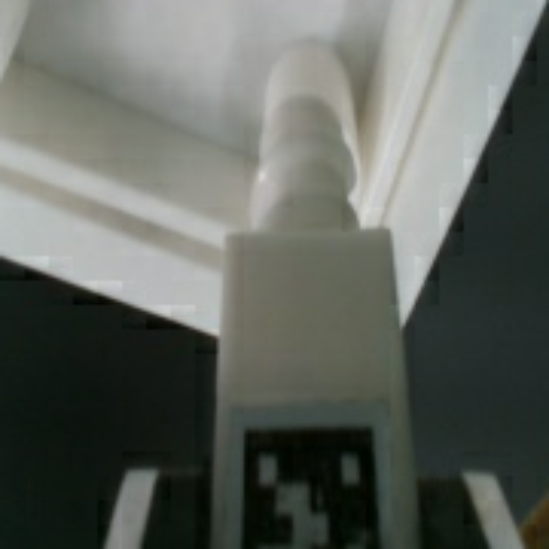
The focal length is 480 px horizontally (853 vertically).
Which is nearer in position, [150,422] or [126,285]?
[126,285]

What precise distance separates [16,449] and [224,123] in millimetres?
179

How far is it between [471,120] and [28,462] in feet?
0.840

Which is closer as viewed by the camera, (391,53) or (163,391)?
(391,53)

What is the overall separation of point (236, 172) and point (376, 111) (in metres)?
0.054

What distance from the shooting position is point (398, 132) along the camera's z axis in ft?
0.501

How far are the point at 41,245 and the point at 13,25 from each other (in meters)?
0.045

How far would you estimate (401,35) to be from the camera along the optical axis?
0.506 ft

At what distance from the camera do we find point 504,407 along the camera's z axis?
25.6cm

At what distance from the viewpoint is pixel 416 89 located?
147 millimetres

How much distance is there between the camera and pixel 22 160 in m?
0.159

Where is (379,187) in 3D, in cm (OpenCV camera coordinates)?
(3.5, -1.6, 16.2)

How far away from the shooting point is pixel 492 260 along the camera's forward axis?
214 millimetres

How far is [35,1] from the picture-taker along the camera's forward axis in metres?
0.163

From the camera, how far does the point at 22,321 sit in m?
0.231

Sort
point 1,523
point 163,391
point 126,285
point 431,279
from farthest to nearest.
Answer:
point 1,523, point 163,391, point 431,279, point 126,285

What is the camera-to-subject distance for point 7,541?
0.317m

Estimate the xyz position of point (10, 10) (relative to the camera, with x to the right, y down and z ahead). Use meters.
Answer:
(-0.081, -0.046, 0.148)

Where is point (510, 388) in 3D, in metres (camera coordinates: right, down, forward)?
(0.121, 0.033, 0.250)

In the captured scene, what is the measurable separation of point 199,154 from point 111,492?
16.4cm

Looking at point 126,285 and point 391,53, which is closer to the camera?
point 391,53

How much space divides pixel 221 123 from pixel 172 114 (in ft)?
0.061

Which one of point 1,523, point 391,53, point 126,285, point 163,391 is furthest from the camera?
point 1,523
